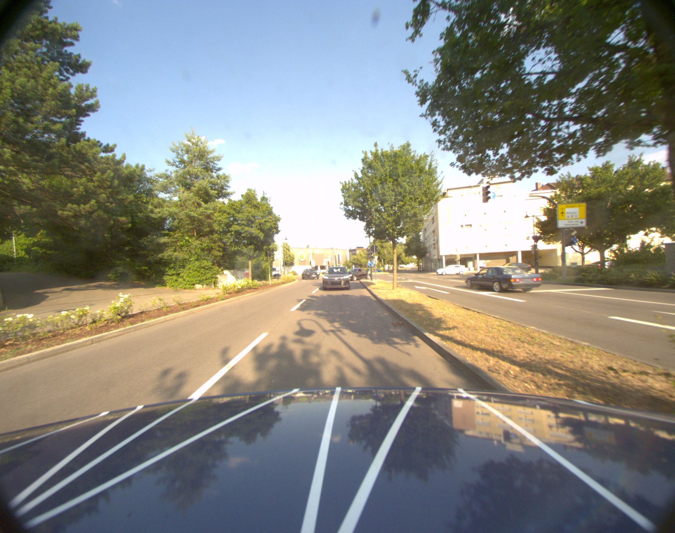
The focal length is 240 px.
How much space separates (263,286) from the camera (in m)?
18.5

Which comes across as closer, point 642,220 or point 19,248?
point 642,220

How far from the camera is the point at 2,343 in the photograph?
4.54 meters

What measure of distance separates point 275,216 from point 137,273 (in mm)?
13048

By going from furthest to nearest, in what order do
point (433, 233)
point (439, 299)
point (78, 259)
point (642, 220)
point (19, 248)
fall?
point (433, 233), point (19, 248), point (78, 259), point (642, 220), point (439, 299)

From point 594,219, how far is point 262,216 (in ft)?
77.0

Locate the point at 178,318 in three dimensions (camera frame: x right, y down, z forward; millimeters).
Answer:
(-5399, 1657, 7992)

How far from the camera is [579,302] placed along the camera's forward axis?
938cm

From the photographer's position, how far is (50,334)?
527 centimetres

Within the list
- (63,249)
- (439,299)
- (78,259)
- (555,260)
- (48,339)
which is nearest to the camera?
(48,339)

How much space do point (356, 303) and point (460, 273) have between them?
2963 cm

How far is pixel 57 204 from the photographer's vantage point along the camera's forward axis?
10306 millimetres

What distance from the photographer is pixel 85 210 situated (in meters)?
10.3

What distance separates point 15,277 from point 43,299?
39.6ft

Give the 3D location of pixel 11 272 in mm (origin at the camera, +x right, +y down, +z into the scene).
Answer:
(-30774, 305, 22257)

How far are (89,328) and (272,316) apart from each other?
4730 mm

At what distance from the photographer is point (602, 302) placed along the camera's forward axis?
9.18 metres

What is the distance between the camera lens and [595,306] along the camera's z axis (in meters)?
8.50

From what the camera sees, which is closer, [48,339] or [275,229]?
[48,339]

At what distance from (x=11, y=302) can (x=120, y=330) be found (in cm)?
991

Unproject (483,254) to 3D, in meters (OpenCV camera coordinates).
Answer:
(25.44, -2.51, 41.54)

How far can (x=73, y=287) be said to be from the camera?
1514 centimetres
